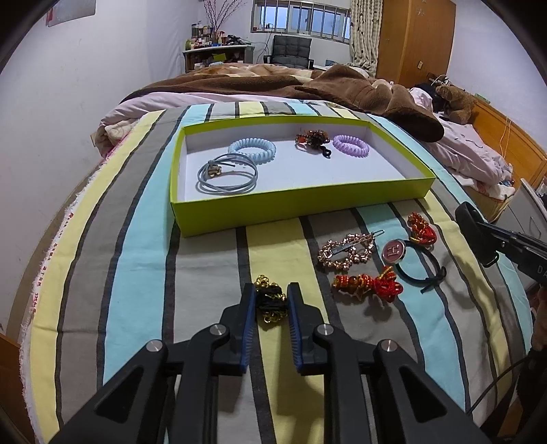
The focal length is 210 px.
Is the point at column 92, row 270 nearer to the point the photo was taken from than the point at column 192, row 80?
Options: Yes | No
Yes
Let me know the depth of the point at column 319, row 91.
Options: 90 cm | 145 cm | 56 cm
56 cm
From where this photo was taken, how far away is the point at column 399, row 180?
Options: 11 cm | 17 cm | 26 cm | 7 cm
17 cm
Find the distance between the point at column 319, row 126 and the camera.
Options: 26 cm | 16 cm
26 cm
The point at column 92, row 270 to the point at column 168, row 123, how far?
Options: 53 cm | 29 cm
29 cm
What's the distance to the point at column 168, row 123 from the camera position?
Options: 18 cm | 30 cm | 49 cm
30 cm
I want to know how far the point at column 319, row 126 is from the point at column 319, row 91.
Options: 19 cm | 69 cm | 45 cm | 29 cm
45 cm
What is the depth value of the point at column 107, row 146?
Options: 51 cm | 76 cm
51 cm
